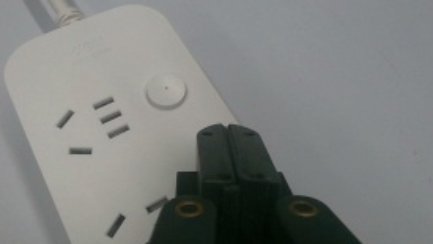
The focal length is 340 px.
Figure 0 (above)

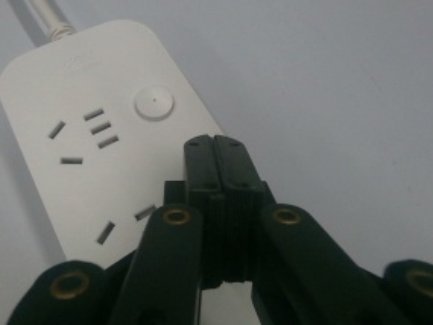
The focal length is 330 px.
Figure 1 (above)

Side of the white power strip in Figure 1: left.
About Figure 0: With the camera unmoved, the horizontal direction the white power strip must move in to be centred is right.
